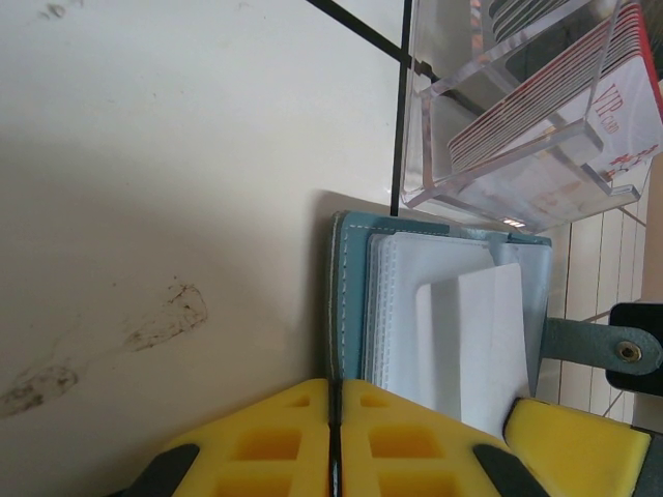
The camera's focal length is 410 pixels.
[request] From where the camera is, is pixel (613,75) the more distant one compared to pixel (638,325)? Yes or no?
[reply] no
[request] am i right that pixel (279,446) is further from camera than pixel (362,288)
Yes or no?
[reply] no
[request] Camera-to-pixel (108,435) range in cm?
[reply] 6.5 centimeters
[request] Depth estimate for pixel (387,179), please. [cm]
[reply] 11.5 centimeters
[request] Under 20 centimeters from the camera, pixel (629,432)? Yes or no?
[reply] yes
